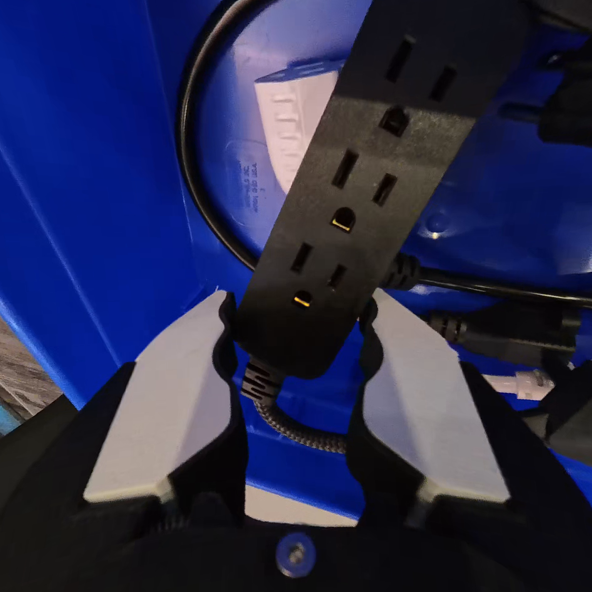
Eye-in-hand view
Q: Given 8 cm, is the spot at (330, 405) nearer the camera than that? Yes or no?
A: No.
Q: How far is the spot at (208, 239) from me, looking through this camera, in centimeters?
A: About 19.9 cm.
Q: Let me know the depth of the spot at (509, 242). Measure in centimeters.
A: About 15.2 cm.
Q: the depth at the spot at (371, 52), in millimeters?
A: About 89 mm.
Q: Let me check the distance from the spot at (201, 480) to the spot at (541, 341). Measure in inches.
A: About 6.1 in.
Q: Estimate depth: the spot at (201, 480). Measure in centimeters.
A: About 6.4 cm.
